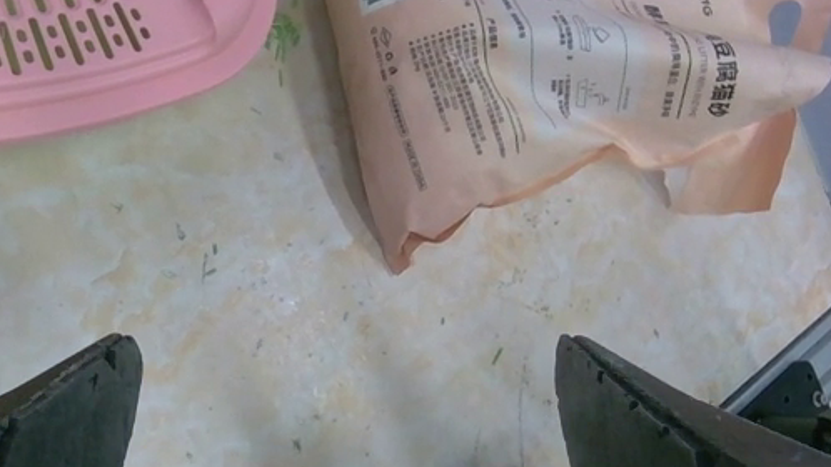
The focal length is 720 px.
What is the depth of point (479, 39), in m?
0.392
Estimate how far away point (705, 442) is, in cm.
9.1
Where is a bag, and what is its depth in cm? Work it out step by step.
Pixel: (553, 2)
Edges: (341, 72), (815, 54)
Apparent size = sqrt((815 - 341)^2 + (72 - 54)^2) = 474 px
Physical size: about 26.9 cm
Depth = focal length * physical size / apparent size = 720 * 26.9 / 474 = 40.9 cm
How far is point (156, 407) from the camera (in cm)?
40.2
